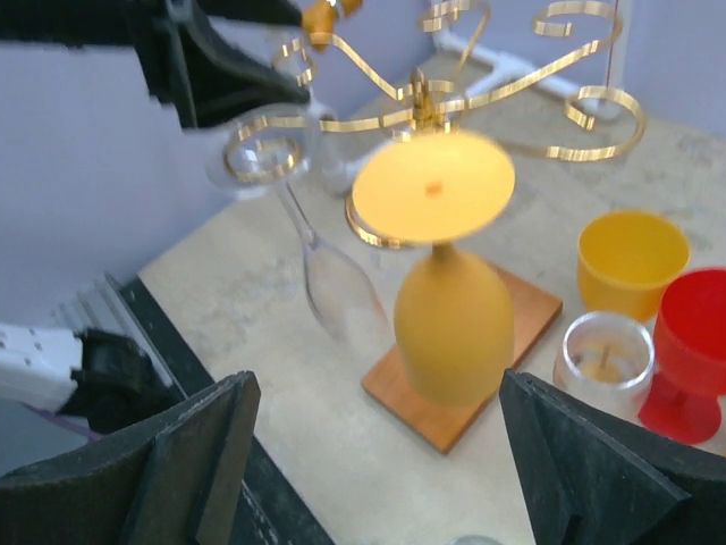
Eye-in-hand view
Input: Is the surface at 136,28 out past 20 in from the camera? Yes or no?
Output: no
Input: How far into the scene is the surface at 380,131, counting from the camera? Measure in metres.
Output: I'd estimate 0.840 m.
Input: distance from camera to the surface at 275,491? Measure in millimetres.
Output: It's 517 mm away.
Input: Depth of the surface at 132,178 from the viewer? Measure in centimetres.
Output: 73.7 cm from the camera.
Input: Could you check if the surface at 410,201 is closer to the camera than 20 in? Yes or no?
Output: yes
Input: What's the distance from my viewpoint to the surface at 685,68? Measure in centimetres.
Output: It's 62.5 cm away.
